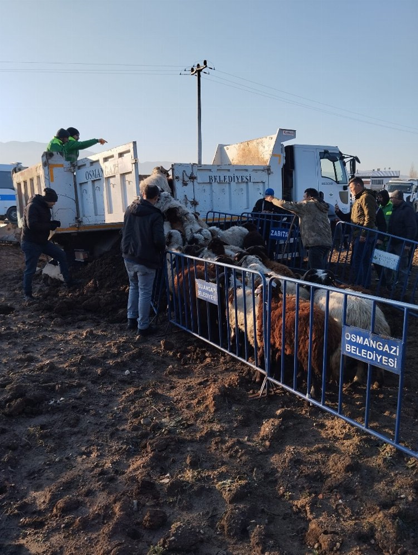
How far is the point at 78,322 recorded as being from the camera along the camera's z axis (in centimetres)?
689

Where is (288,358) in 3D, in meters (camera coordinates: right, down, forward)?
(0.85, 0.86, 4.43)

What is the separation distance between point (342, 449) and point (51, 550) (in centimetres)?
221

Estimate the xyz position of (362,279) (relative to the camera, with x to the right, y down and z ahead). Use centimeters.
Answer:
(296, 5, 804)

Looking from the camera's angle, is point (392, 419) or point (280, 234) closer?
point (392, 419)

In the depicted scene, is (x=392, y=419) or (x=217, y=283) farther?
(x=217, y=283)

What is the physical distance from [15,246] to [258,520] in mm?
14508

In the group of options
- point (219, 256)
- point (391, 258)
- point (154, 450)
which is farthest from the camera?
point (391, 258)

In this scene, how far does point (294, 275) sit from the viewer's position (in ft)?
20.9

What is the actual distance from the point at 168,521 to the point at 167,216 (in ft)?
18.6

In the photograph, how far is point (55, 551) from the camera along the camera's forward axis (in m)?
2.47

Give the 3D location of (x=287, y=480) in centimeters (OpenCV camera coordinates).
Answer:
(57, 148, 304)

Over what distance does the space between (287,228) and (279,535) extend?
22.3ft

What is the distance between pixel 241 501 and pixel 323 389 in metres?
1.26

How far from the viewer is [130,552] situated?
244 centimetres

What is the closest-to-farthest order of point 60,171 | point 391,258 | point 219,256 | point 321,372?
point 321,372, point 219,256, point 391,258, point 60,171

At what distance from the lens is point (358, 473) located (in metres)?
3.06

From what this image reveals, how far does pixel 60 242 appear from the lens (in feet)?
30.8

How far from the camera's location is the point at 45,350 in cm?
560

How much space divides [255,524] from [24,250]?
7314mm

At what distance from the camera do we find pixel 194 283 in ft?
18.9

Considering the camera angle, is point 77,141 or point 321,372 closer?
point 321,372

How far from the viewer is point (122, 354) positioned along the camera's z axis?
545 centimetres
